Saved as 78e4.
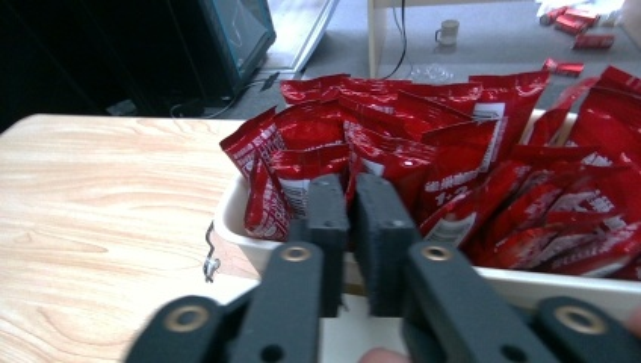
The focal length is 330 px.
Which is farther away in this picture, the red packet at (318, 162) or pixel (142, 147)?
pixel (142, 147)
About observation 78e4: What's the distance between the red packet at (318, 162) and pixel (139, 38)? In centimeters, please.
148.4
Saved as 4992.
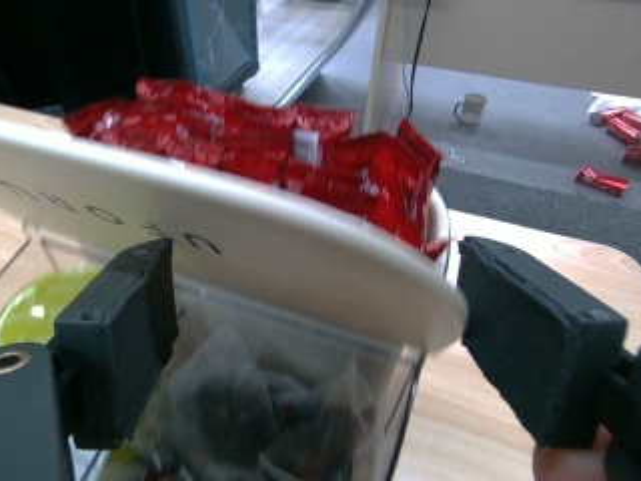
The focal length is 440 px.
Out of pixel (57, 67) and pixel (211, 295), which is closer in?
pixel (211, 295)
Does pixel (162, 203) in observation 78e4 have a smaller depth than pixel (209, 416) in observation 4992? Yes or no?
no
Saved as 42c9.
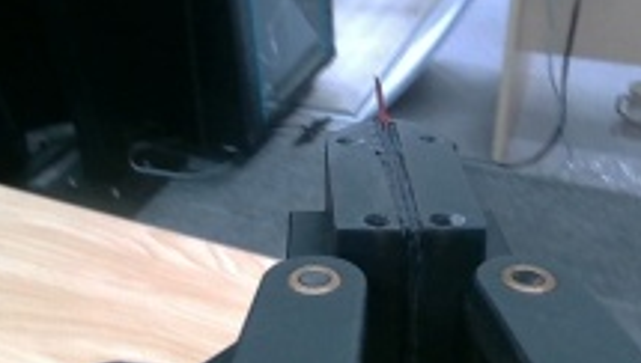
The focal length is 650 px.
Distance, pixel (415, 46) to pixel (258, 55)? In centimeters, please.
64.1
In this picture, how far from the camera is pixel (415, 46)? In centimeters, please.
206.1
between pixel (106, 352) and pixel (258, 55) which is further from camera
pixel (258, 55)
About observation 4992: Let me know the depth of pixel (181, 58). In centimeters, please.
139.7
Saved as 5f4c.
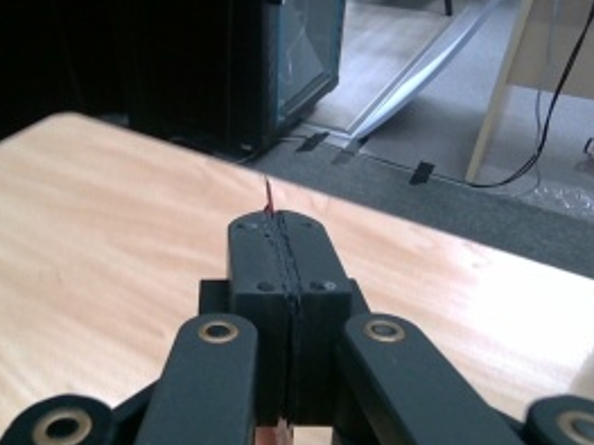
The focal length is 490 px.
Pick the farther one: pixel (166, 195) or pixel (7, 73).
pixel (7, 73)
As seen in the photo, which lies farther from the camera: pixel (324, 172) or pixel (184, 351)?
pixel (324, 172)
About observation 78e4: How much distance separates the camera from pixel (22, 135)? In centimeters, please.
45.5
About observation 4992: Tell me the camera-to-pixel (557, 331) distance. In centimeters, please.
7.1
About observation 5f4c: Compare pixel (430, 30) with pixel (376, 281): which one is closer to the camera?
pixel (376, 281)
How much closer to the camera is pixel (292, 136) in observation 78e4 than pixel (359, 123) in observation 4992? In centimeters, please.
168.6
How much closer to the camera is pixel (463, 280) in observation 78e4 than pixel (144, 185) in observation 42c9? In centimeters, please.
164.8
